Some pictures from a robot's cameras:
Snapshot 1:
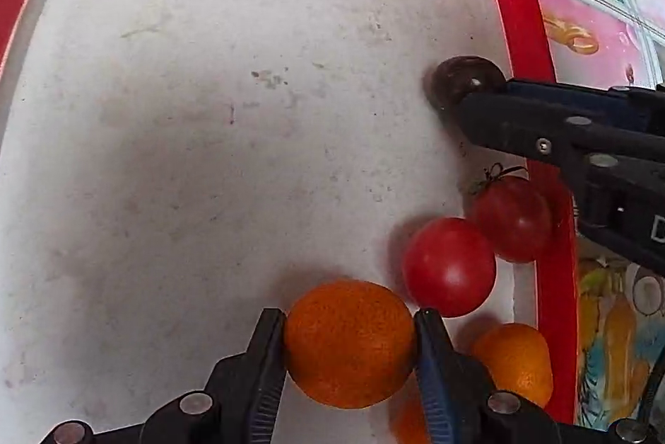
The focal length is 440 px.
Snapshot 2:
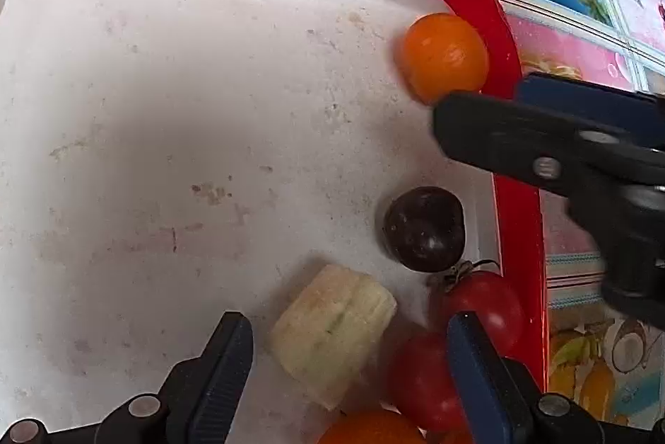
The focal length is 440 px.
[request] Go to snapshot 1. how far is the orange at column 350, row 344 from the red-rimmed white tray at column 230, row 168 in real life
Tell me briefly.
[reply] Close to 65 mm.
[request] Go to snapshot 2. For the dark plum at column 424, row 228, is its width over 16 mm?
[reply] Yep
